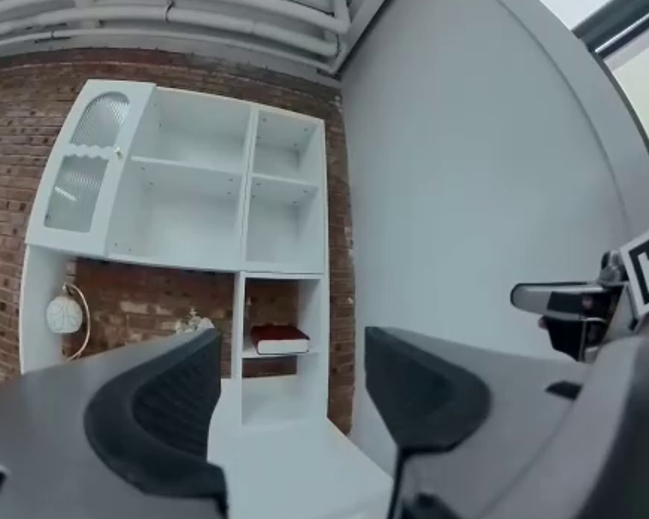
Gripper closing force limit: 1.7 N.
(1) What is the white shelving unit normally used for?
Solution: It is used for storing and displaying things.
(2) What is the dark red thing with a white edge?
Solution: A book
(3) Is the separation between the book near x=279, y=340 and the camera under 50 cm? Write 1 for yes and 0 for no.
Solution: 0
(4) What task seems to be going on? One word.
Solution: Tidying
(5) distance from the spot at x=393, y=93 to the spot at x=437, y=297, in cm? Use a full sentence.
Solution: The actual distance between the spot at x=393, y=93 and the spot at x=437, y=297 is close to 96.3 cm.
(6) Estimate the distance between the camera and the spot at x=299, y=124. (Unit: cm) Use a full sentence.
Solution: In this image, the depth of the spot at x=299, y=124 is roughly 85.1 cm.
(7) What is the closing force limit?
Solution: 1.7 N
